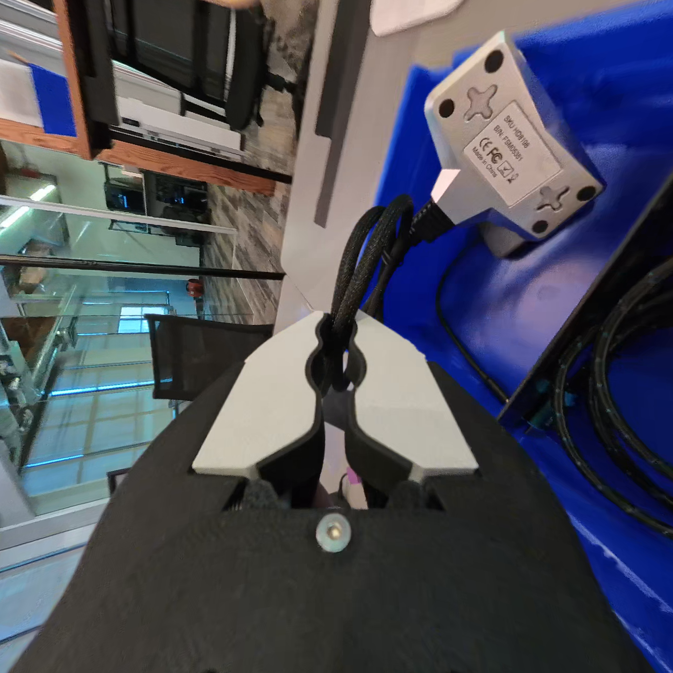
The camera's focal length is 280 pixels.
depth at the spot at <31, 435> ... 4214 mm
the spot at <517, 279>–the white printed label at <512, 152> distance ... 113 mm
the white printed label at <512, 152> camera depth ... 138 mm
